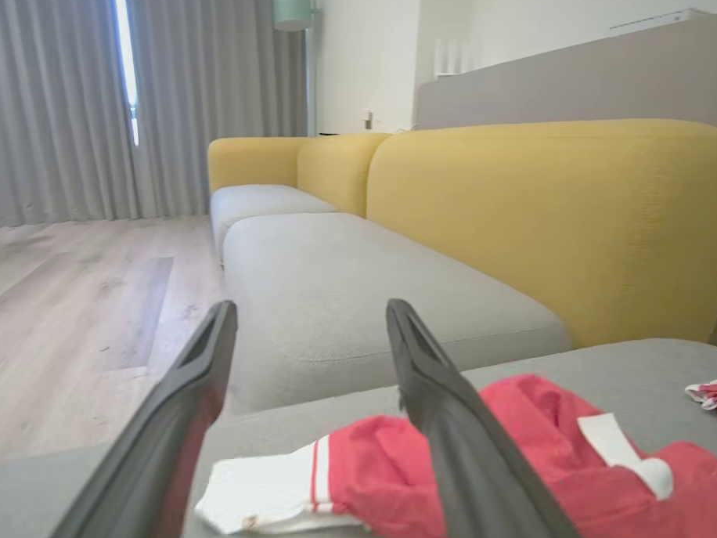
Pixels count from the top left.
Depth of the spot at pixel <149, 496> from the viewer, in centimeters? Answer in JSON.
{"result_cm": 5.5}
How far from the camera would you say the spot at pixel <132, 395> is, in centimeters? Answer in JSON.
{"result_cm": 92.4}
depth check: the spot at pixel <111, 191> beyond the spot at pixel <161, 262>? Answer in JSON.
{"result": true}
